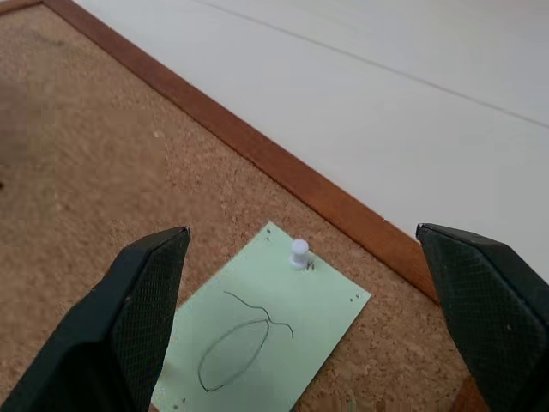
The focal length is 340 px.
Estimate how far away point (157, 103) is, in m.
0.19
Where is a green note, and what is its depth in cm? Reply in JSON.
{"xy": [254, 335], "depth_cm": 11.6}
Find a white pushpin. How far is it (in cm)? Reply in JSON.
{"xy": [300, 246], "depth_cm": 12.5}
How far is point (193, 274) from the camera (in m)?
0.13
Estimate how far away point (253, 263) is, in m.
0.13
